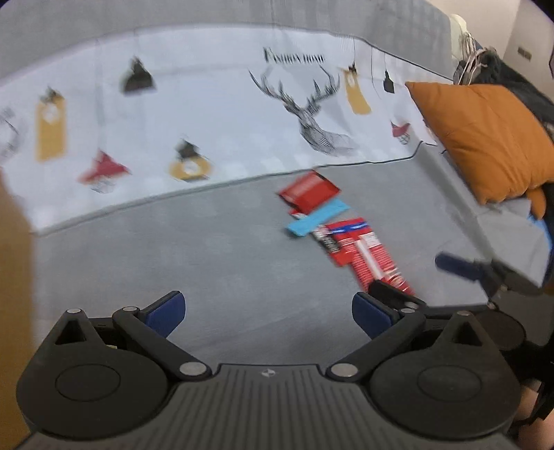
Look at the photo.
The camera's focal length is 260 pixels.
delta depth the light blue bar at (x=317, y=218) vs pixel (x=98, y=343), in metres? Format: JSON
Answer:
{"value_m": 0.269}
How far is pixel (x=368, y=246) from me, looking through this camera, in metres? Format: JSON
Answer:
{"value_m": 0.316}
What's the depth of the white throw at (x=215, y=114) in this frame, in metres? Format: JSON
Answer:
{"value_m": 0.389}
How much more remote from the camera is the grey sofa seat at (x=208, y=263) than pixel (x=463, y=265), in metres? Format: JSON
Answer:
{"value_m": 0.084}
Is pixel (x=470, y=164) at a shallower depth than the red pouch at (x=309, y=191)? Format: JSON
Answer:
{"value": false}
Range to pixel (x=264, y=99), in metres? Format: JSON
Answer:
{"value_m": 0.423}
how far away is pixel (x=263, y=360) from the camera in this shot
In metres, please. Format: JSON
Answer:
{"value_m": 0.218}
